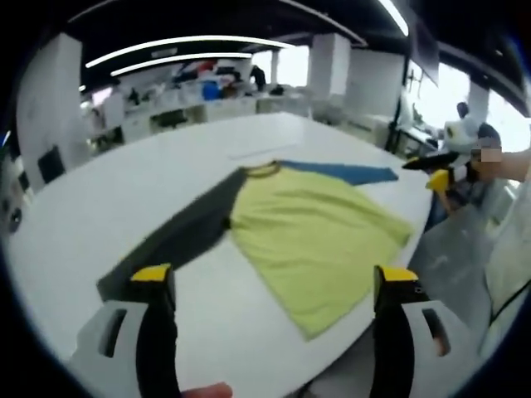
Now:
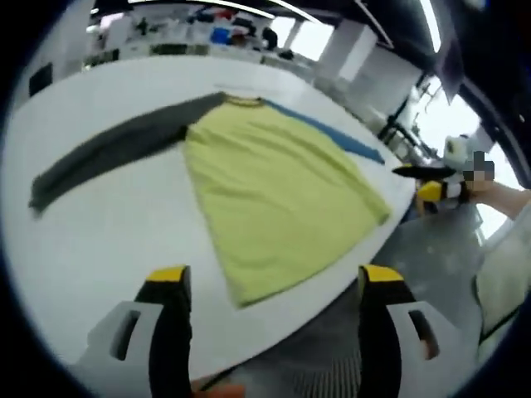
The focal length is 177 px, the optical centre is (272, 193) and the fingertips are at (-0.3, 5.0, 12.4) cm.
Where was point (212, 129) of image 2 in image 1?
[249, 213]
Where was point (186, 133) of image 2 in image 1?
[230, 224]
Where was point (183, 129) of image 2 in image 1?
[226, 221]
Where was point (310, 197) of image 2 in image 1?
[341, 248]
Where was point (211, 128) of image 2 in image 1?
[247, 212]
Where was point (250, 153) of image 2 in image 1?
[287, 225]
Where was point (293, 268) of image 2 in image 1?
[339, 306]
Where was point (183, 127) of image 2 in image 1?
[225, 218]
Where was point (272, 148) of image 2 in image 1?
[302, 214]
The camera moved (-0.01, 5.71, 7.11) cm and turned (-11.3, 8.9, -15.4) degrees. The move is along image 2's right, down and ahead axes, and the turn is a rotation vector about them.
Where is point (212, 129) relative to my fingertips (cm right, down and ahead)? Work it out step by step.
In image 1: (249, 213)
Lens distortion: too large to triangulate
Depth ≈ 26.9 cm
Right of the camera ≈ -10.0 cm
Down from the camera ≈ -10.7 cm
From the fingertips = (right, down, depth) - fingertips = (-10.0, -10.7, 26.9) - (-0.3, 5.0, 12.4) = (-9.7, -15.7, 14.5) cm
Would the fingertips close on that exact spot? no
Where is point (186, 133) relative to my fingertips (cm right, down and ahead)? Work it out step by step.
In image 1: (230, 224)
Lens distortion: too large to triangulate
Depth ≈ 23.9 cm
Right of the camera ≈ -13.4 cm
Down from the camera ≈ -9.3 cm
From the fingertips = (right, down, depth) - fingertips = (-13.4, -9.3, 23.9) - (-0.3, 5.0, 12.4) = (-13.1, -14.3, 11.5) cm
Would the fingertips close on that exact spot? no
